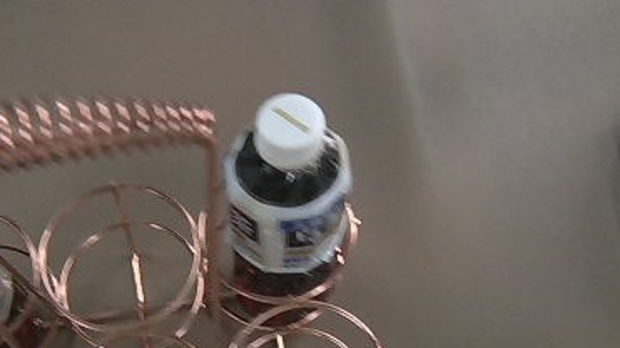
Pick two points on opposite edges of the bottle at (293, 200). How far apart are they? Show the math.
Physical size: about 6.2 cm
Endpoints: (230, 206), (346, 196)
Size in the image = sqrt((346 - 230)^2 + (206 - 196)^2) = 116 px
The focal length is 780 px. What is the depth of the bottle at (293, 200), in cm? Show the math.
Distance from the camera = focal length * physical size / size in the image = 780 * 6.2 / 116 = 41.7 cm
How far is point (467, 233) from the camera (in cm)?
57.5
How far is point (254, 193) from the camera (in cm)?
39.6
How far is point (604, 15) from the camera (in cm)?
65.9
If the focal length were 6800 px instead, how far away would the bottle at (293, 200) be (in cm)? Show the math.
Distance from the camera = focal length * physical size / size in the image = 6800 * 6.2 / 116 = 363.4 cm
